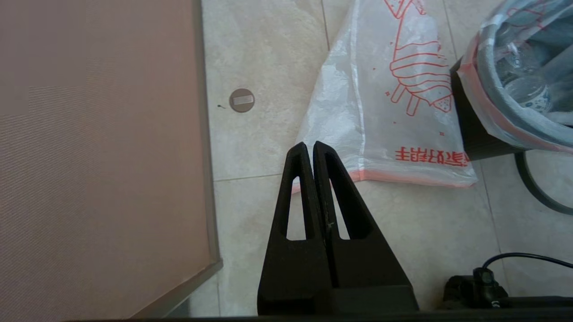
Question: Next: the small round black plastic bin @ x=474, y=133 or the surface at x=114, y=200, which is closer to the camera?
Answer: the surface at x=114, y=200

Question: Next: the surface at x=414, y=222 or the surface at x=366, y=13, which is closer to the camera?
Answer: the surface at x=366, y=13

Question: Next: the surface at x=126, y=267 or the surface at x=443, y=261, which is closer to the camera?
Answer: the surface at x=126, y=267

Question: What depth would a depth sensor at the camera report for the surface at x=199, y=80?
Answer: 25.5 inches

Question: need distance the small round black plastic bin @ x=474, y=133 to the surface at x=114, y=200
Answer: 21.4 inches

